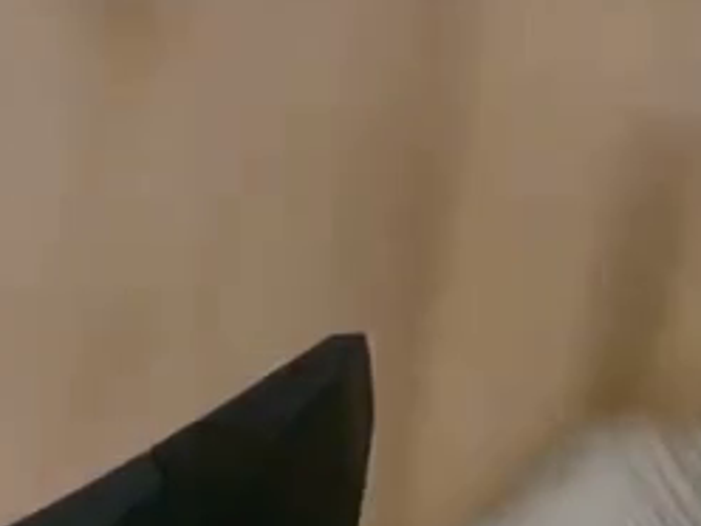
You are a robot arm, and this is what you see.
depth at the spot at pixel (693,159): 25.4 centimeters
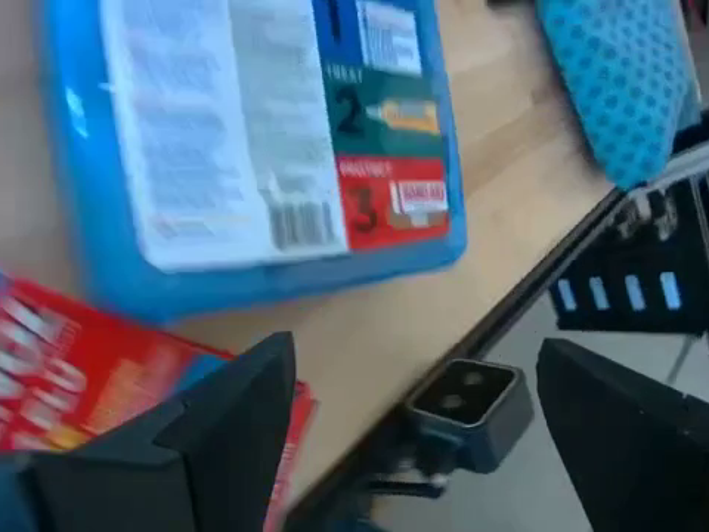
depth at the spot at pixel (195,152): 14.7 centimeters
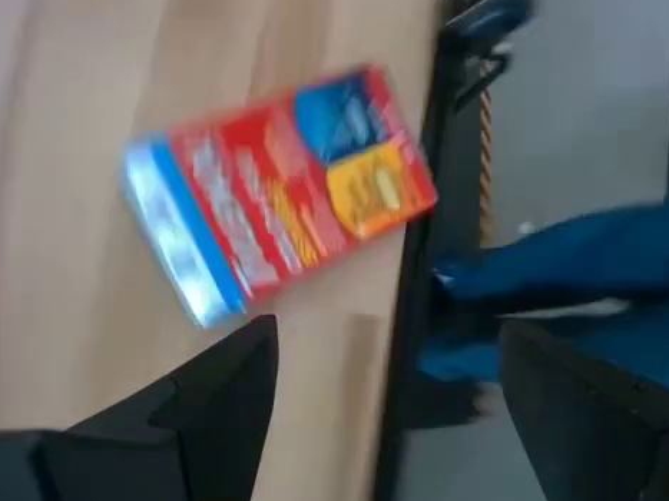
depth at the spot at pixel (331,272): 21.8 centimeters
